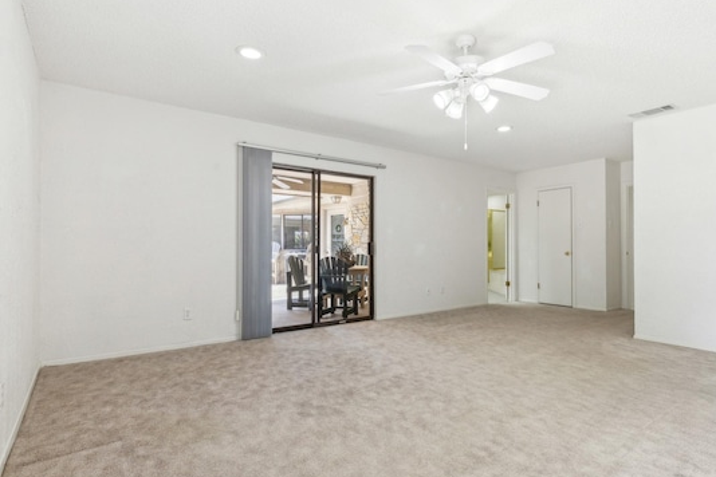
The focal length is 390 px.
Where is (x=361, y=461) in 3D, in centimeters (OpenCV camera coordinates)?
(2, 110, 191)

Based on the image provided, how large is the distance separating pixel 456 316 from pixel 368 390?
10.4ft

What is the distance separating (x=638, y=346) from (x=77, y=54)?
5687mm

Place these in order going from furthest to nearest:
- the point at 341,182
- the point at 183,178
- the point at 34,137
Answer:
the point at 341,182
the point at 183,178
the point at 34,137

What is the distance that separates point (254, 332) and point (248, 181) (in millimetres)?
1706

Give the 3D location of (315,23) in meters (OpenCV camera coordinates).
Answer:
(-0.26, -1.37, 2.56)

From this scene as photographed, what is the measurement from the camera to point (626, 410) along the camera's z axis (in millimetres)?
2368

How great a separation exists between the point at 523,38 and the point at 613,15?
1.71 ft

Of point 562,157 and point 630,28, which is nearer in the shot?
point 630,28

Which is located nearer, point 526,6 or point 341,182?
point 526,6

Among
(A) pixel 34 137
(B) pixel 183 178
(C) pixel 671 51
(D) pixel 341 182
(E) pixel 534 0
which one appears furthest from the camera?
(D) pixel 341 182

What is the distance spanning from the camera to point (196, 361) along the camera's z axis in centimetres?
367

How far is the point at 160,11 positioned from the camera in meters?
2.51

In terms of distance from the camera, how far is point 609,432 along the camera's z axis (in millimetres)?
2101

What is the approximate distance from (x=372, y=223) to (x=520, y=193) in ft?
11.4

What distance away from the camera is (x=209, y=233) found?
14.3ft

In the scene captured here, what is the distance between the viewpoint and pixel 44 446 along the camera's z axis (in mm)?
2162

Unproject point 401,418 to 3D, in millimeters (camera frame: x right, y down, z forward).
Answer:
(273, 1108, 2367)

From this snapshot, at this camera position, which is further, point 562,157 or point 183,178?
point 562,157

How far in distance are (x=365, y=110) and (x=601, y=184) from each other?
4.34 m

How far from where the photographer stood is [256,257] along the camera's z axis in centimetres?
453

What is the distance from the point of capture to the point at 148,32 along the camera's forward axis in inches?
109

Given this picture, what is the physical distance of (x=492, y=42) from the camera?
8.67 ft
